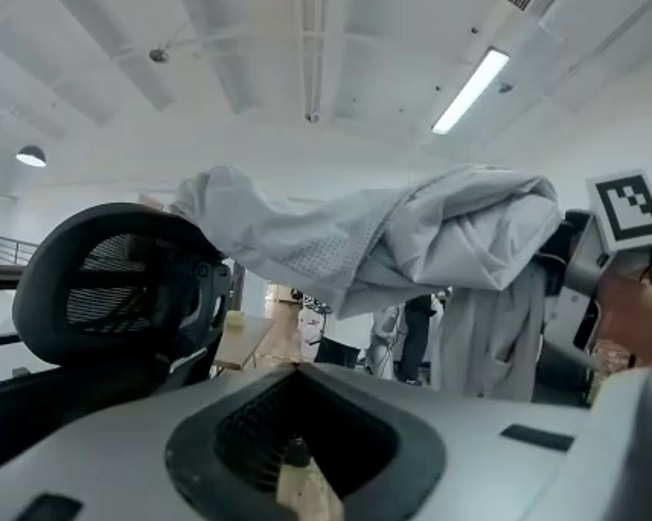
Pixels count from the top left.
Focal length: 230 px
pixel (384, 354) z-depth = 137.0 centimetres
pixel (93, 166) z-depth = 277.6 centimetres
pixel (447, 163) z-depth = 336.6 centimetres
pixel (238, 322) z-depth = 149.9 centimetres
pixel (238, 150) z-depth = 305.9 centimetres
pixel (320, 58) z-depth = 195.8 centimetres
